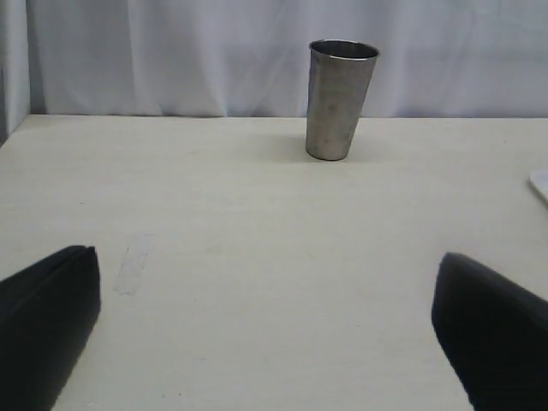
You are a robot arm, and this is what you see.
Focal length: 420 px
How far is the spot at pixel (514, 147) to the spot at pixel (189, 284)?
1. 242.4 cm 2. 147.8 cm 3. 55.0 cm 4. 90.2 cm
3
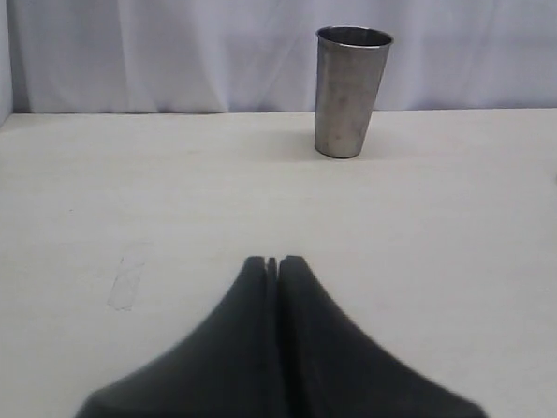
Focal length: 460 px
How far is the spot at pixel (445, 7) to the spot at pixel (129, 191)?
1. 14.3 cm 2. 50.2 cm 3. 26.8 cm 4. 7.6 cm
2
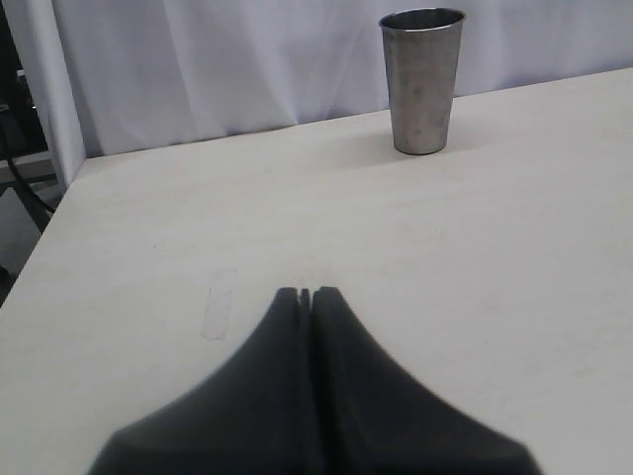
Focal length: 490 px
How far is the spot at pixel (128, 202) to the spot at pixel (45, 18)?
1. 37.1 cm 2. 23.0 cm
2
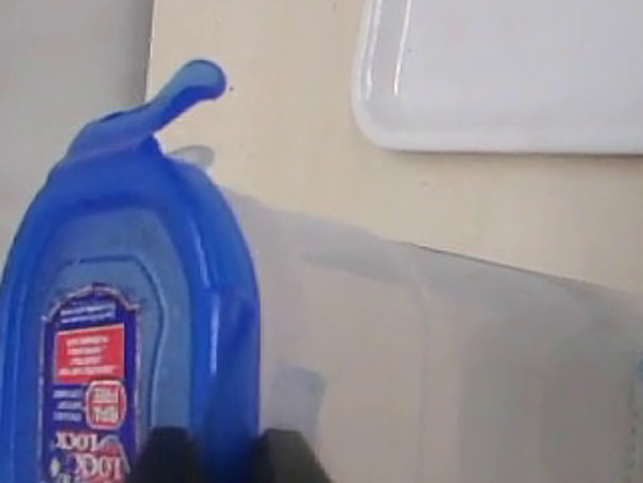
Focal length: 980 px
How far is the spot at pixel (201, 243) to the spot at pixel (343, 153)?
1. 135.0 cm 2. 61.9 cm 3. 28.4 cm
3
